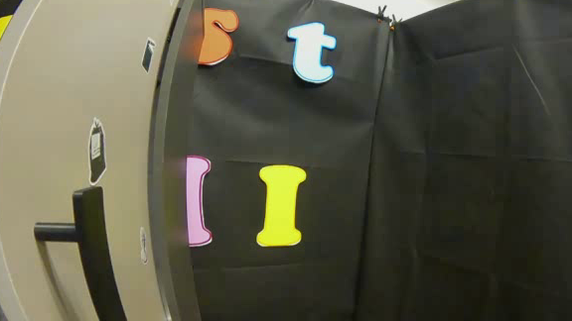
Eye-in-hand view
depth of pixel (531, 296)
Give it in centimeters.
Roughly 51.2 centimetres
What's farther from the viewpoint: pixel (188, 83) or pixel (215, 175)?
Pixel (215, 175)
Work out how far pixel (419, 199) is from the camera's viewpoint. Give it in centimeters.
Roughly 94.9 centimetres
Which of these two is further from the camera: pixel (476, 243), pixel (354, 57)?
Pixel (354, 57)
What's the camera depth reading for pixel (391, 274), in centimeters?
Roughly 103.3 centimetres
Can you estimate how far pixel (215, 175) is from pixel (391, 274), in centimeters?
Roughly 73.1 centimetres
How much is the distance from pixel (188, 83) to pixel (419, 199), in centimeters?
Roughly 78.4 centimetres
